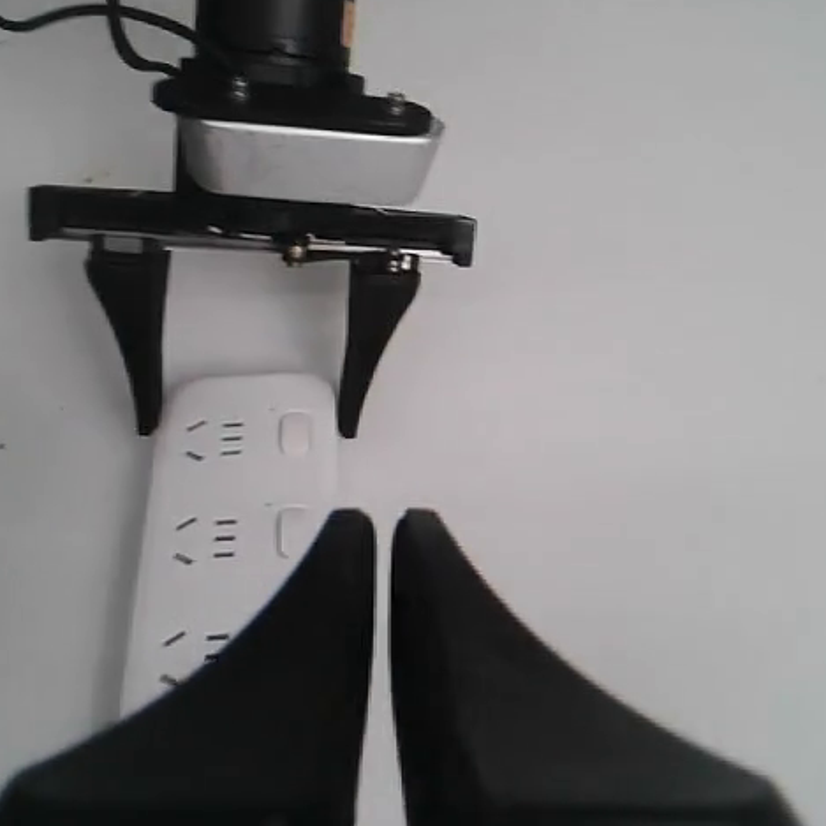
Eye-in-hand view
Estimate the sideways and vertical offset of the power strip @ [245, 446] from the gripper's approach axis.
0.049 m to the left, 0.072 m down.

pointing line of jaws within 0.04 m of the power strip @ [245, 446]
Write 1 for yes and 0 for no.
0

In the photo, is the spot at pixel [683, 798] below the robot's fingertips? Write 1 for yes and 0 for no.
1.

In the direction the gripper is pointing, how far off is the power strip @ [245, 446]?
0.208 m.

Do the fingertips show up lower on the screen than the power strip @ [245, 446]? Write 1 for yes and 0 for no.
1.

